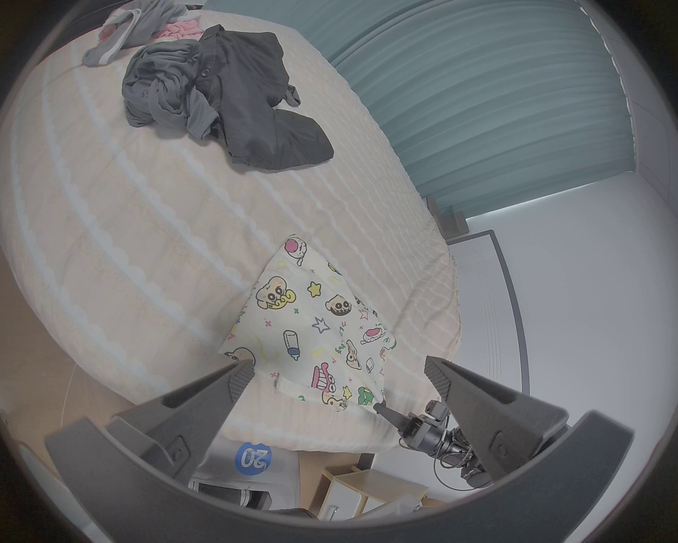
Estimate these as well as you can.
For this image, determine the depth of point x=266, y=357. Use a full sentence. The depth of point x=266, y=357 is 20.1 centimeters.
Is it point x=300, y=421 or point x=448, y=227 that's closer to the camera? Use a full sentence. Of point x=300, y=421 and point x=448, y=227, the camera is closer to point x=300, y=421.
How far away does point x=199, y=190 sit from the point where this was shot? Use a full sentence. From the lens, point x=199, y=190 is about 19.8 centimeters away.
